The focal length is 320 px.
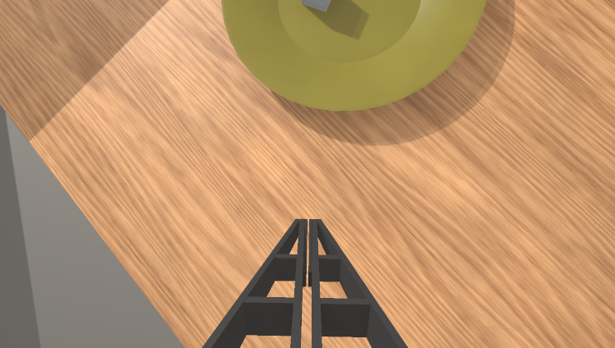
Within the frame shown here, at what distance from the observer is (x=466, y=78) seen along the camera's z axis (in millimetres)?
243

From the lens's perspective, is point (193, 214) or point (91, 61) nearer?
point (193, 214)

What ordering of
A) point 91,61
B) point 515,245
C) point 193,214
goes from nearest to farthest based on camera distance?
point 515,245
point 193,214
point 91,61

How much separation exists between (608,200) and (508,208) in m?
0.06

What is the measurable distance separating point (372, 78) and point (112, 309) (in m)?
1.15

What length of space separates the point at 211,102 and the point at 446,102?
18.6cm

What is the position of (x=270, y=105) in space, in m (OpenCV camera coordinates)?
(-0.030, -0.055, 0.263)

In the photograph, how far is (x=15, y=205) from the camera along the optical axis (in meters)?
1.11

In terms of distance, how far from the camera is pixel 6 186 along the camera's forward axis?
112.5 centimetres

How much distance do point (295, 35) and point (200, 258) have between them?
0.639 ft

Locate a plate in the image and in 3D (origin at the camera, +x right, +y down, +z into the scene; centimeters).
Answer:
(350, 39), at (3.4, -10.5, 25.5)

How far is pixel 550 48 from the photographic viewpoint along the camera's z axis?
236mm

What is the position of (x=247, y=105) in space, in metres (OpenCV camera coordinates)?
(-0.050, -0.056, 0.266)

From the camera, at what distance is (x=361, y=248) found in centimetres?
24.2

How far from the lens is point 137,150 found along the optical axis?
0.28 metres

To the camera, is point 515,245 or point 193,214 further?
point 193,214

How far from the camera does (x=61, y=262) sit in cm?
106.6

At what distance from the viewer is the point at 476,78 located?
9.51 inches
